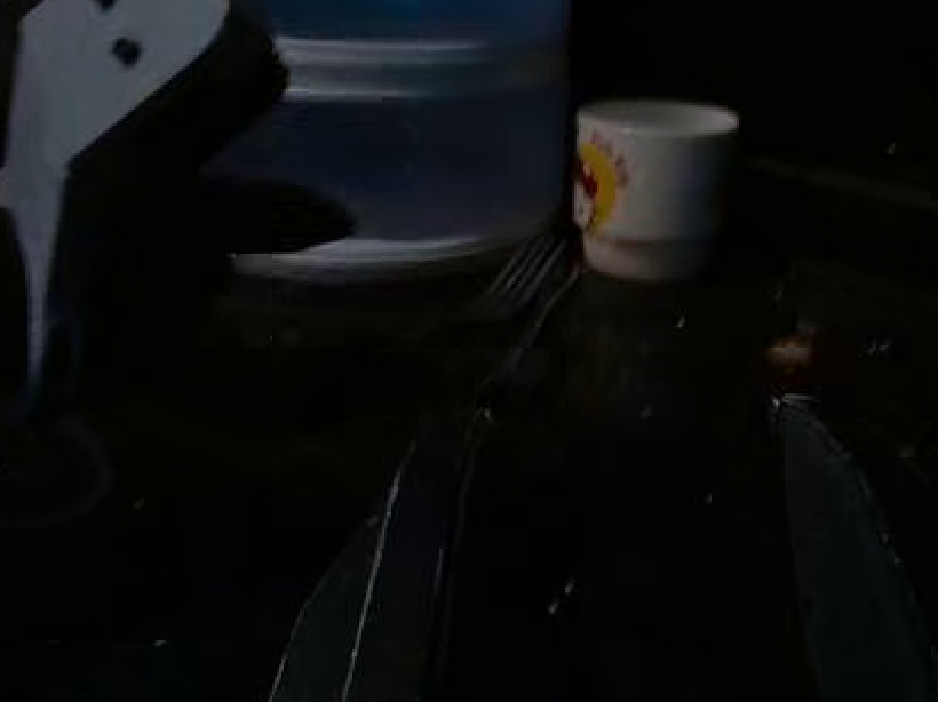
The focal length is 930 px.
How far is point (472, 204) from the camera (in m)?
0.476
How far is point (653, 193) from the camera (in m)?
0.456
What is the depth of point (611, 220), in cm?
46.5
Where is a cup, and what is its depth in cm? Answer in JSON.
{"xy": [653, 161], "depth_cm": 45.1}
